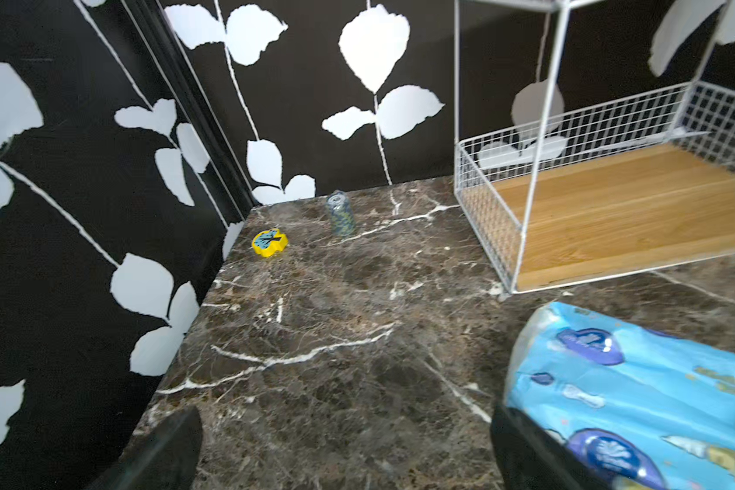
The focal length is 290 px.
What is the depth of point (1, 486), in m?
0.250
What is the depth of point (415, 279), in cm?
37.0
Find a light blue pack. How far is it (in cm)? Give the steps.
Position in the image: (660, 407)
Opposite edges: (631, 478), (673, 337)
Span in pixels = √((673 - 631)² + (478 - 337)²) = 147 px
Real span ≈ 10.2 cm
Distance from the camera = focal length × real span / span in pixels = 290 × 10.2 / 147 = 20.1 cm
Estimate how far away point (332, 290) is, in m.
0.391
